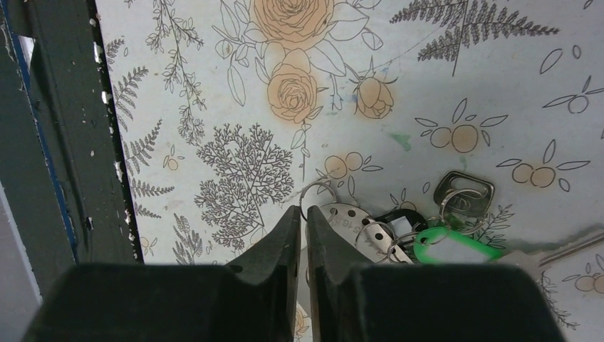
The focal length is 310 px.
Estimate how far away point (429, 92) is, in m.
0.134
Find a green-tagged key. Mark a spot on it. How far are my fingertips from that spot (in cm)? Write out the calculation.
Where the fingertips would meet: at (303, 212), depth ~ 14.9 cm
Green-tagged key: at (456, 249), depth ~ 15.0 cm
Forward = object depth - fingertip depth = 15.0 - 14.9 = 0.1 cm
Right of the fingertips ~ 7.5 cm
Down from the fingertips ~ 1.8 cm
Straight-line distance = sqrt(forward**2 + right**2 + down**2) = sqrt(0.1**2 + 7.5**2 + 1.8**2) = 7.7 cm
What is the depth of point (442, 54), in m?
0.128
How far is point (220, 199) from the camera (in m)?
0.188
